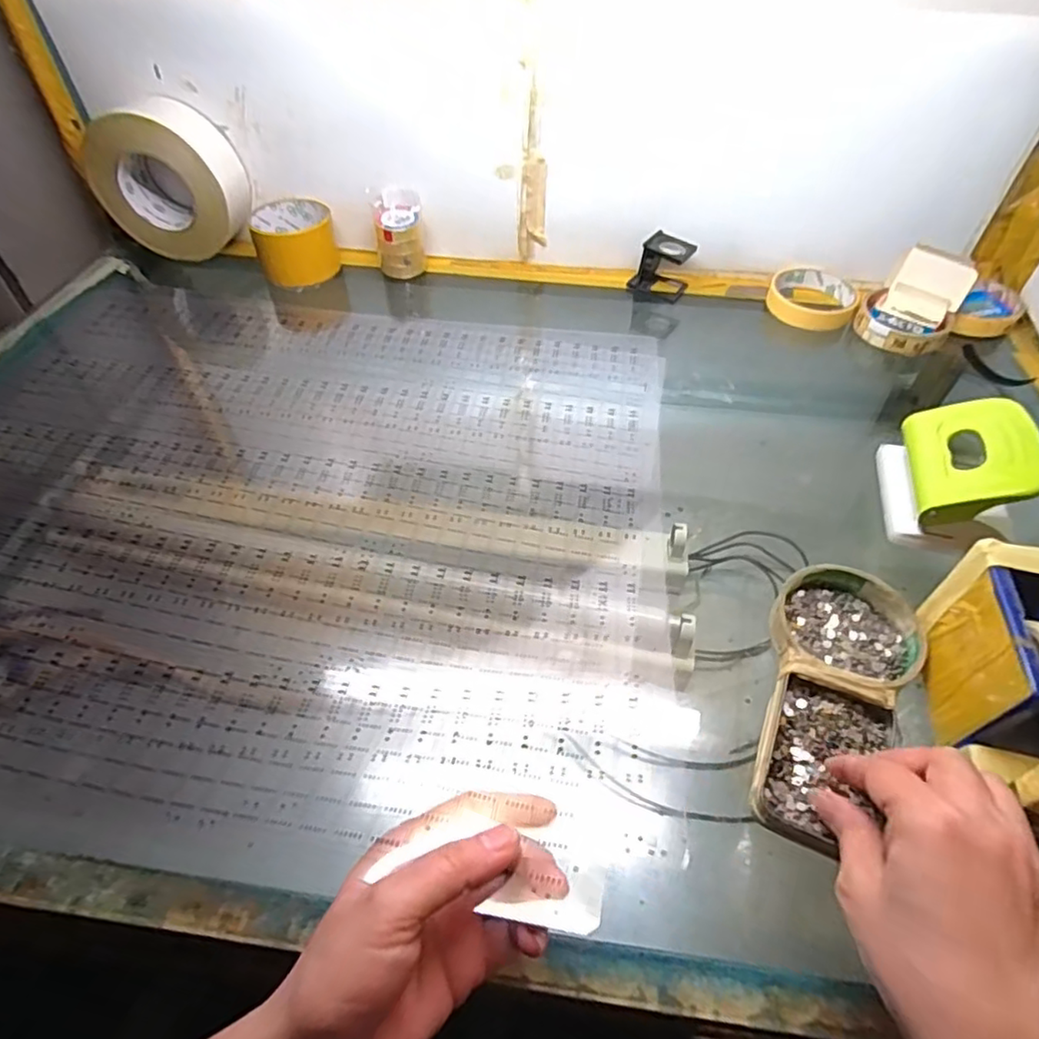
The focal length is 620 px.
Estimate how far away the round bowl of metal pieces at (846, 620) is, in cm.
37.4
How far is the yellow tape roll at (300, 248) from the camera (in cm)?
64.8
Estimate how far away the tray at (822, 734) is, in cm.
32.6
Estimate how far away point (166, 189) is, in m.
0.606
